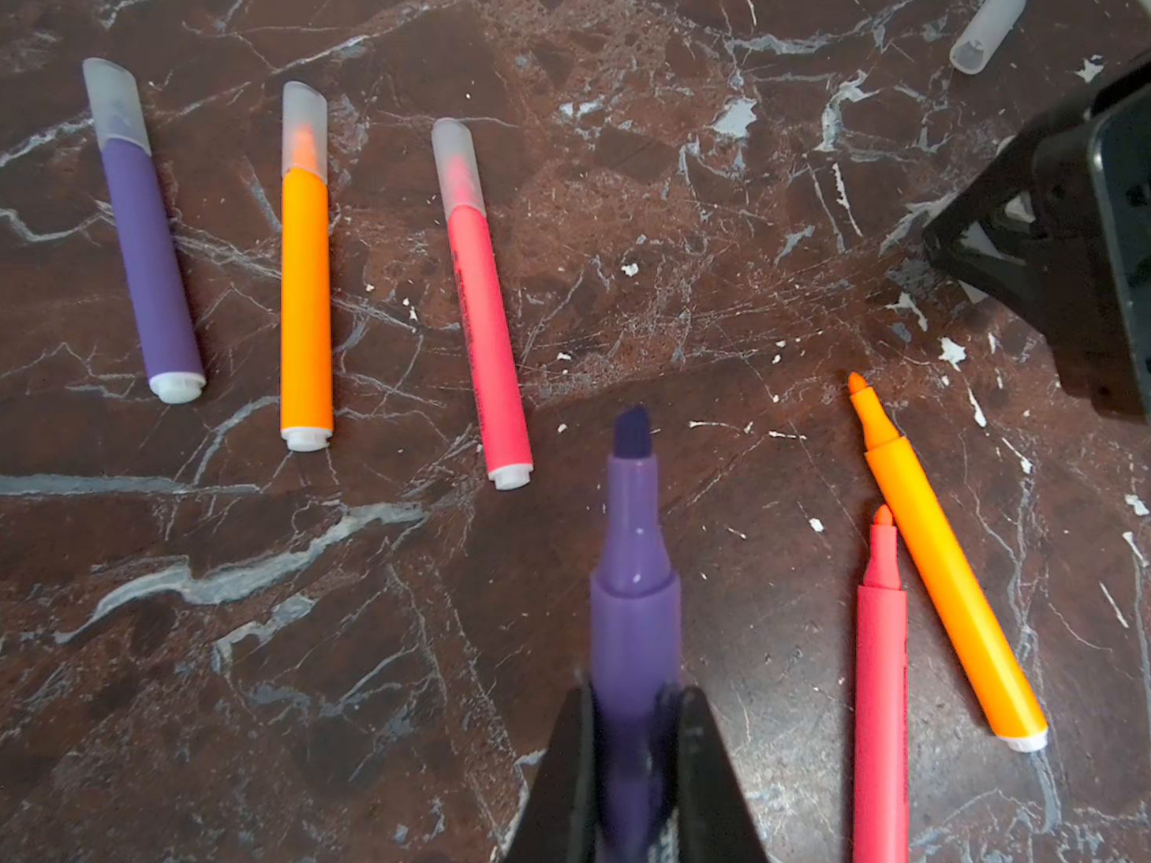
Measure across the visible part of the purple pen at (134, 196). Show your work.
Real size ≈ 13.9 cm
Edges: (102, 59), (182, 402)
Size in pixels = √((182 - 102)² + (402 - 59)²) = 352 px
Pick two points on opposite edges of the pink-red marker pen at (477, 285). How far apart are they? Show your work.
Real size ≈ 13.6 cm
Edges: (449, 118), (513, 488)
Size in pixels = √((513 - 449)² + (488 - 118)²) = 375 px
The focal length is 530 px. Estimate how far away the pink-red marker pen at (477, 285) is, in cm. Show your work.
Distance = focal length · real size / size in pixels = 530 · 13.6 / 375 = 19.2 cm
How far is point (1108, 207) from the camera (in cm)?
10.5
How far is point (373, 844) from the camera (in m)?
0.168
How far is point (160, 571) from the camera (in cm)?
18.4
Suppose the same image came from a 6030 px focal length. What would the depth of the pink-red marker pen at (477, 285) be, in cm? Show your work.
Distance = focal length · real size / size in pixels = 6030 · 13.6 / 375 = 218.7 cm
